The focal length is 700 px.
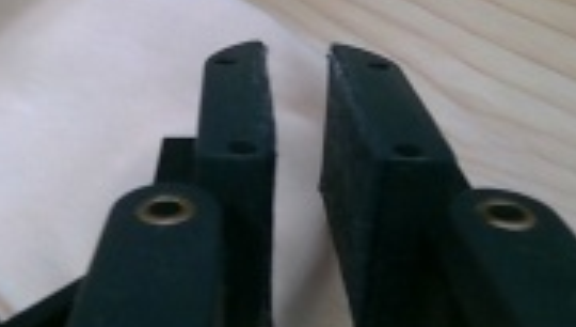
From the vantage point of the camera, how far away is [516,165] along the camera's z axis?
14.6 cm

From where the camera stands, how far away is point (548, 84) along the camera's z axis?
0.154m

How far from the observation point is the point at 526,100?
15.3cm

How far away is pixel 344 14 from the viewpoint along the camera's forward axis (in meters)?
0.165

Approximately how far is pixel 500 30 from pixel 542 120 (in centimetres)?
2.4

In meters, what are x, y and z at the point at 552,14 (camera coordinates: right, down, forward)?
(0.061, -0.035, 0.163)

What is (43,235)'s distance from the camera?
0.398 feet

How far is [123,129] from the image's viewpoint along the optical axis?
13.3 centimetres

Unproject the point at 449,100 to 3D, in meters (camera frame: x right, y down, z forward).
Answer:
(0.035, -0.014, 0.153)

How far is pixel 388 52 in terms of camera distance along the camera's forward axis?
15.9 centimetres

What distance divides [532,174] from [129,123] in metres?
0.081

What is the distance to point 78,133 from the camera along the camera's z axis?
5.18 inches

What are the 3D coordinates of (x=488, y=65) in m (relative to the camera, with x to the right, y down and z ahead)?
(0.044, -0.022, 0.157)

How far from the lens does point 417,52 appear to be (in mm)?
159

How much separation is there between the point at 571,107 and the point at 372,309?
0.094 meters
